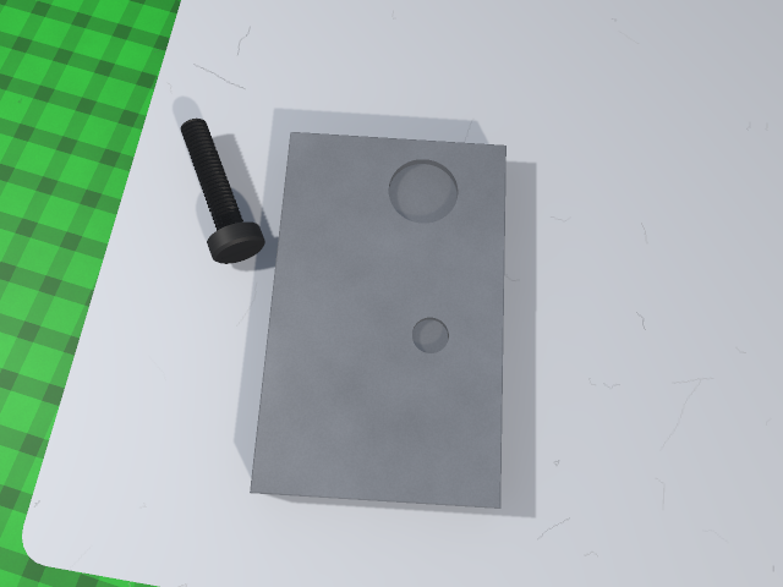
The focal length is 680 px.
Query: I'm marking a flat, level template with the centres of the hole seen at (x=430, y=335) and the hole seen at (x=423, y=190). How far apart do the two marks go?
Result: approx. 6.2 cm
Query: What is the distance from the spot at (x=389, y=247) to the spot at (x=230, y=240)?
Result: approx. 6.4 cm
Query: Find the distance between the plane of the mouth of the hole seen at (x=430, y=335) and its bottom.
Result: approx. 0.4 cm
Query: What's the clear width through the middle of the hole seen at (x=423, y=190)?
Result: approx. 2.9 cm
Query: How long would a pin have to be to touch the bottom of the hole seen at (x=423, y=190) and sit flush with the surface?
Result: approx. 0.4 cm
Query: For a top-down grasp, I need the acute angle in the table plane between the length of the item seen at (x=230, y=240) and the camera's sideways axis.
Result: approx. 68 degrees
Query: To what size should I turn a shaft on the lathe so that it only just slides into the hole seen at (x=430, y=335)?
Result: approx. 1.5 cm
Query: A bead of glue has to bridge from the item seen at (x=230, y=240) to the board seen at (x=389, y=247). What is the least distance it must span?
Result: approx. 0.7 cm
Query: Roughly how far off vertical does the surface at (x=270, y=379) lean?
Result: approx. 90 degrees
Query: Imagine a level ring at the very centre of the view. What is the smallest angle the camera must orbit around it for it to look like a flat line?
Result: approx. 74 degrees
